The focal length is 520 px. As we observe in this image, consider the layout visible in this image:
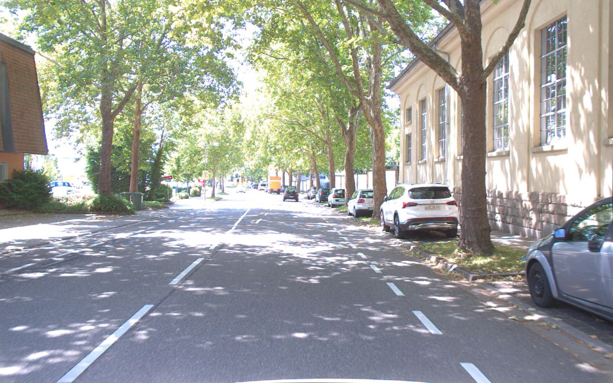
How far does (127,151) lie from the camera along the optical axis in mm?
36915

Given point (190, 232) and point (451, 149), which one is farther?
point (451, 149)

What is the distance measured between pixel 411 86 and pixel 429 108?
15.7 ft

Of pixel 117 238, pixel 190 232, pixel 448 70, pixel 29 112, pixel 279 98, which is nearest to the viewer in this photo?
pixel 448 70

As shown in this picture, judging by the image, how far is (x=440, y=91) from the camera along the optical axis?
25.6 meters

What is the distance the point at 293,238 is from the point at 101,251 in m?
5.50

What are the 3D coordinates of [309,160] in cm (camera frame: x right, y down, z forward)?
(-29, -322, 6259)

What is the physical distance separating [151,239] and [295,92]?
23796 millimetres

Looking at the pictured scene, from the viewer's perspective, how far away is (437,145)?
2575cm

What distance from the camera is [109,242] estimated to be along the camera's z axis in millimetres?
14177

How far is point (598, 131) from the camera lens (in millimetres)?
11839

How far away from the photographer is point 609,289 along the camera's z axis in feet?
17.7

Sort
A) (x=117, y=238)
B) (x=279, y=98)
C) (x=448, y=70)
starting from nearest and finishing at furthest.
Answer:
(x=448, y=70)
(x=117, y=238)
(x=279, y=98)

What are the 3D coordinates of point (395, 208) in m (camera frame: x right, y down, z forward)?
(2.76, 0.62, 16.96)

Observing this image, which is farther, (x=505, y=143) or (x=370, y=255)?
(x=505, y=143)

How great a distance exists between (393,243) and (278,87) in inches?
930

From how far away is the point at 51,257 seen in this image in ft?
36.8

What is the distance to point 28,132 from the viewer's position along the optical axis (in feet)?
86.4

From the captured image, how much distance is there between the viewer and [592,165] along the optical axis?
39.6ft

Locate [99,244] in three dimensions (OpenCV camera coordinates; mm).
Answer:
(-5669, 1423, 13799)

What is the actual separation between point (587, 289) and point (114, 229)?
16663 millimetres

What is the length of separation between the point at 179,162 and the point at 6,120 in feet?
103

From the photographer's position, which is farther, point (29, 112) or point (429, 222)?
point (29, 112)
